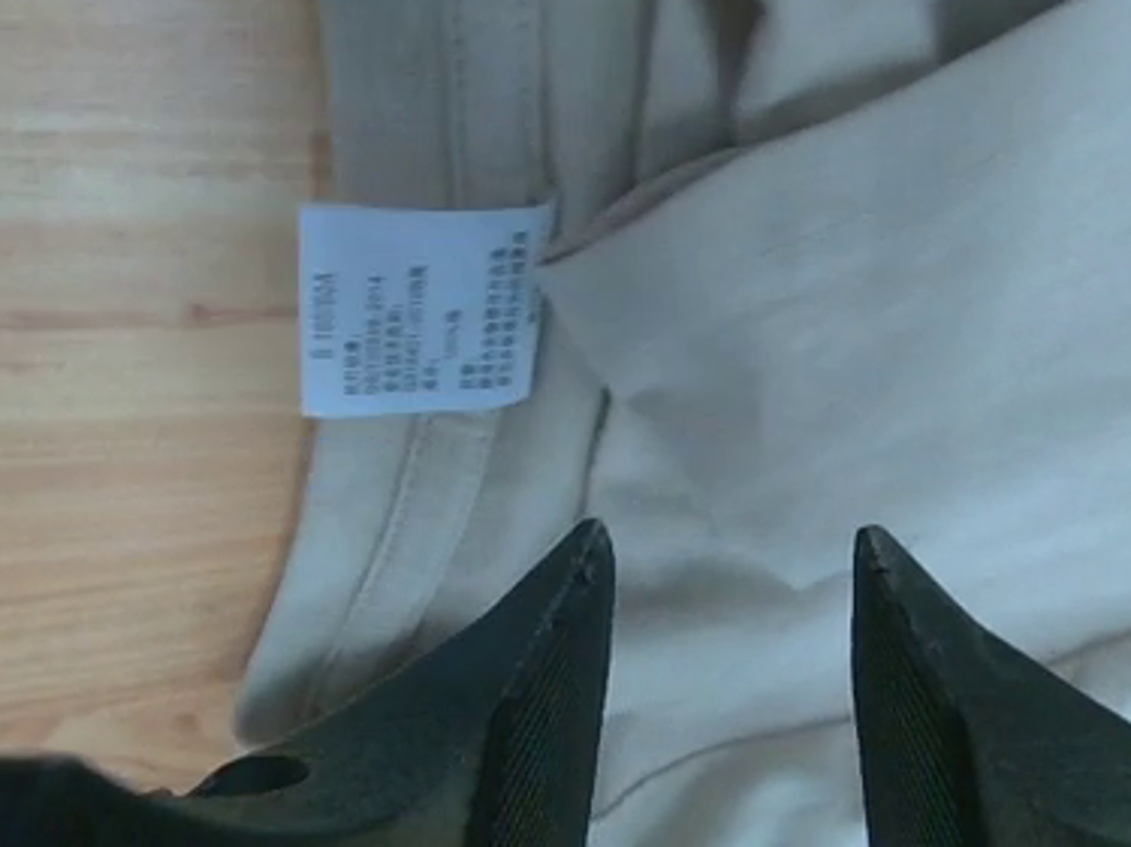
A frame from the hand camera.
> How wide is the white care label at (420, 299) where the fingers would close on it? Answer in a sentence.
Measured across, the white care label at (420, 299) comes to 2.9 centimeters.
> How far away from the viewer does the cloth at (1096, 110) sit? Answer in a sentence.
From the lens, the cloth at (1096, 110) is about 15.0 centimeters away.
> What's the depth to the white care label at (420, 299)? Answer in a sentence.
Measured from the camera, the white care label at (420, 299) is 14.5 centimeters away.
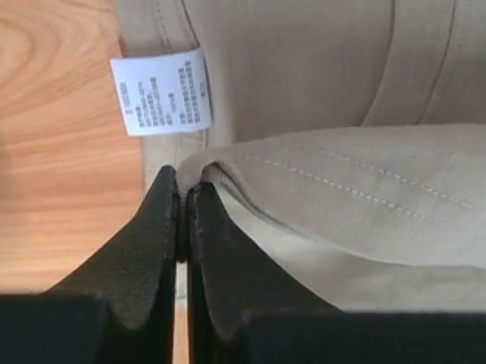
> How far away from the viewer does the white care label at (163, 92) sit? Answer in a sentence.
From the lens, the white care label at (163, 92) is about 20.9 centimeters away.
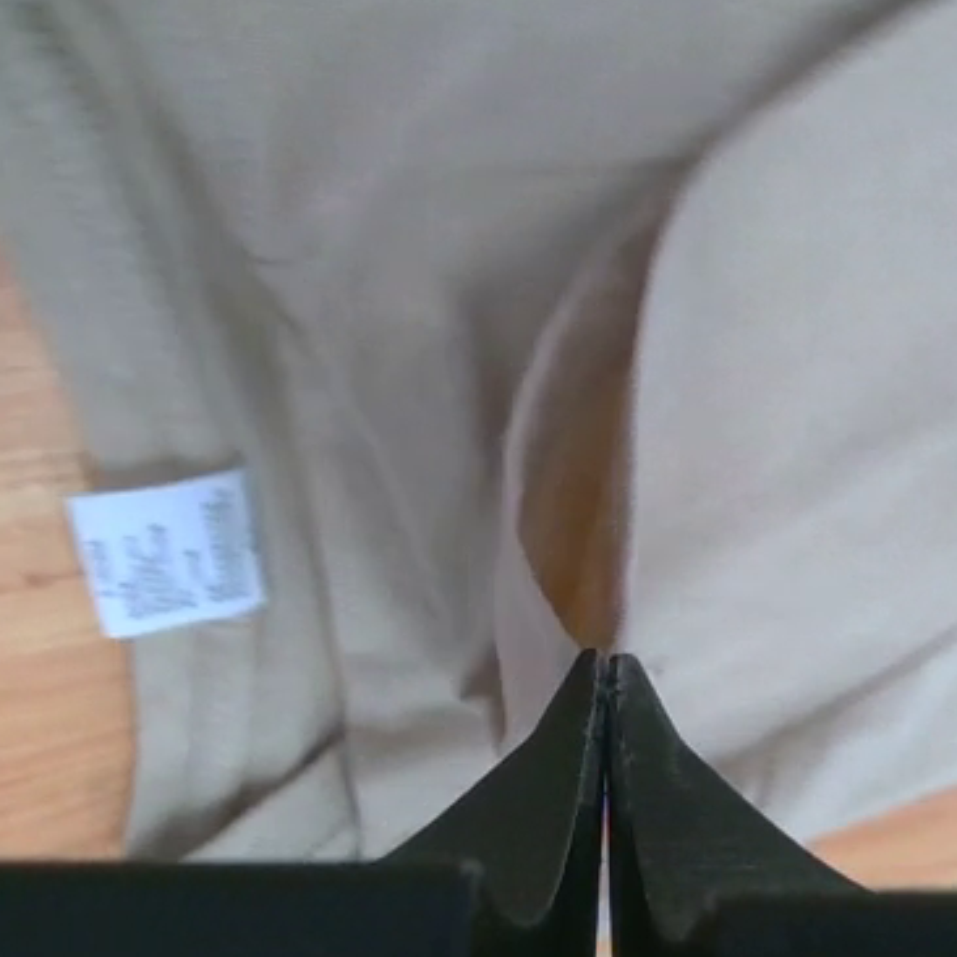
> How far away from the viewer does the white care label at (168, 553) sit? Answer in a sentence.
From the lens, the white care label at (168, 553) is about 18.9 centimeters away.
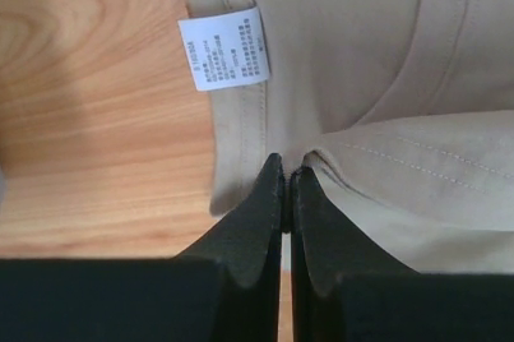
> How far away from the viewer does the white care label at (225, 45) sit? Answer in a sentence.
From the lens, the white care label at (225, 45) is about 19.6 centimeters away.
